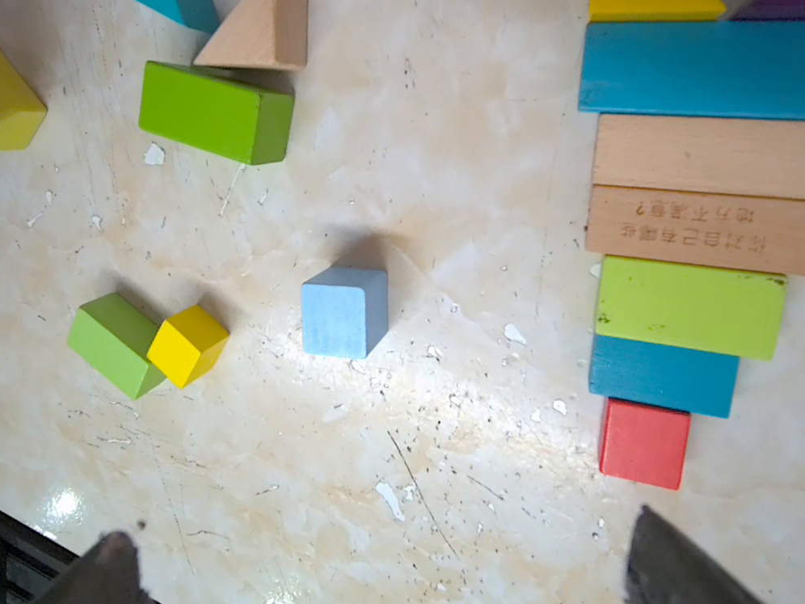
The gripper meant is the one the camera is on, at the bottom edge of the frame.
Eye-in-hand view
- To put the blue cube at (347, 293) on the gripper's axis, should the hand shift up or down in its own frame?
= down
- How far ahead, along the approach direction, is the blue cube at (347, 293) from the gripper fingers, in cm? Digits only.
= 13.6
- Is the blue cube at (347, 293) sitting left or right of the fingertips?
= left
